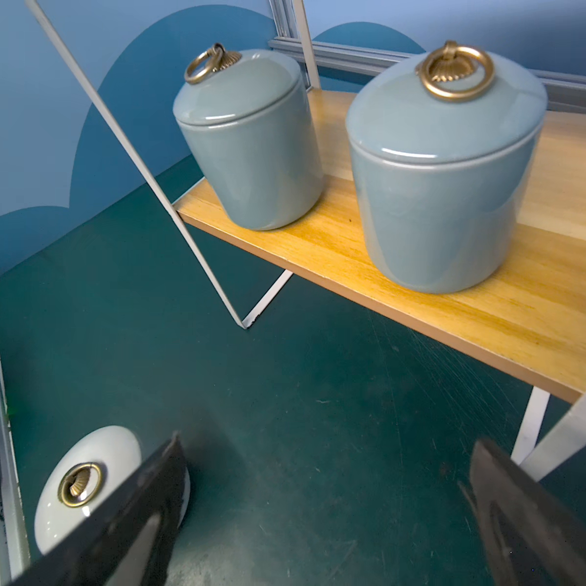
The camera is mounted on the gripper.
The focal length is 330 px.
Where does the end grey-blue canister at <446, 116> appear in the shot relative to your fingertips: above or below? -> Above
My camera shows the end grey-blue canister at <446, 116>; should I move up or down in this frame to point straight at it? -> up
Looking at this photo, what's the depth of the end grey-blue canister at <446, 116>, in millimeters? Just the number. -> 114
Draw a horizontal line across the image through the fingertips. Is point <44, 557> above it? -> No
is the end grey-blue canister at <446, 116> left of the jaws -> No
